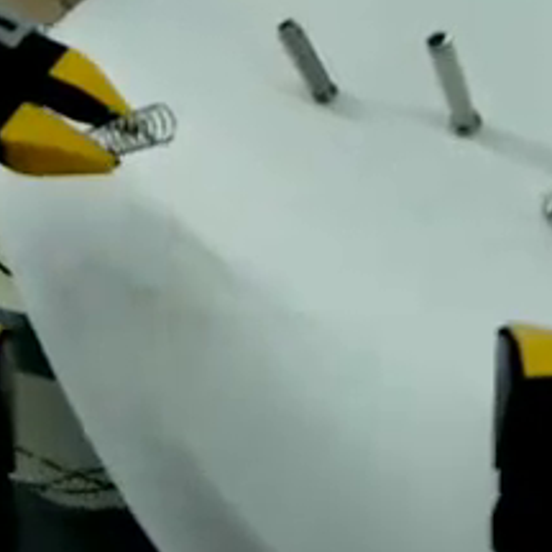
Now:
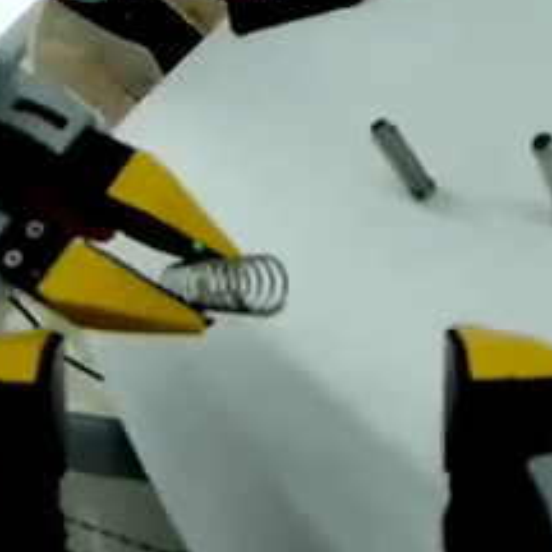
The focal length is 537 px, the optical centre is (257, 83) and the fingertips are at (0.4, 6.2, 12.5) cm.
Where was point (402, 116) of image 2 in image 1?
[308, 21]
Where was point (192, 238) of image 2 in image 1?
[109, 107]
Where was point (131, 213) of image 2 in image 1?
[65, 87]
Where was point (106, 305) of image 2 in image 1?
[46, 143]
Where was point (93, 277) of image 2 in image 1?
[38, 126]
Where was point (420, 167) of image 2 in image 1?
[324, 72]
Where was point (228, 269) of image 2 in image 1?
[132, 122]
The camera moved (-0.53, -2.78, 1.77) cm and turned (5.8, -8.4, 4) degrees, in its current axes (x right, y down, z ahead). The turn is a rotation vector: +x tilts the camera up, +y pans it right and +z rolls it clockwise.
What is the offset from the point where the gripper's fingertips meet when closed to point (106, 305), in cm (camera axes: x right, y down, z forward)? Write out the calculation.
Same point in image 1: (46, 143)
Lens distortion: too large to triangulate
Estimated depth ≈ 13.6 cm
Right of the camera ≈ -4.2 cm
Down from the camera ≈ 6.2 cm
From the fingertips = (right, down, depth) - fingertips = (-4.2, 6.2, 13.6) - (0.4, 6.2, 12.5) = (-4.6, 0.0, 1.1) cm
Is that point where the fingertips would close? maybe
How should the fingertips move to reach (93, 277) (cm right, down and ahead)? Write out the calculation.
Same point in image 1: (38, 126)
Lens distortion: too large to triangulate
Estimated depth ≈ 14.1 cm
Right of the camera ≈ -4.7 cm
Down from the camera ≈ 5.5 cm
From the fingertips = (right, down, depth) - fingertips = (-4.7, 5.5, 14.1) - (0.4, 6.2, 12.5) = (-5.1, -0.7, 1.6) cm
Is that point where the fingertips would close? no
